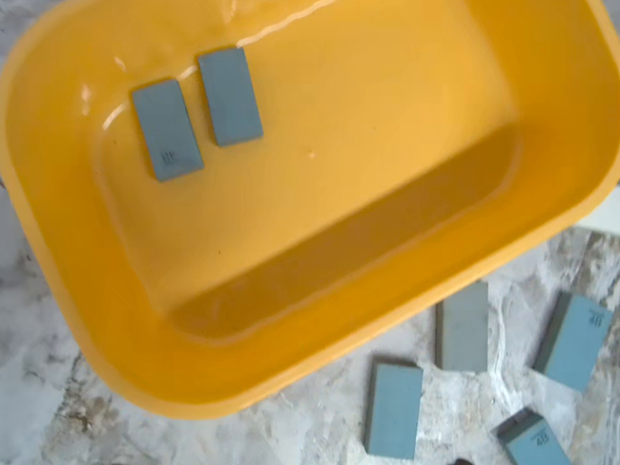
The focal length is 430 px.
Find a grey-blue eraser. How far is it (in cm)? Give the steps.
Position in the image: (222, 68)
Edges: (220, 50), (241, 142)
Size in the image = sqrt((241 - 220)^2 + (142 - 50)^2) = 94 px
Actual size: about 4.6 cm
Distance = focal length * actual size / size in the image = 430 * 4.6 / 94 = 21.0 cm
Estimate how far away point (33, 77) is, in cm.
17.8
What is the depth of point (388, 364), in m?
0.225
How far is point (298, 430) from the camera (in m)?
0.229
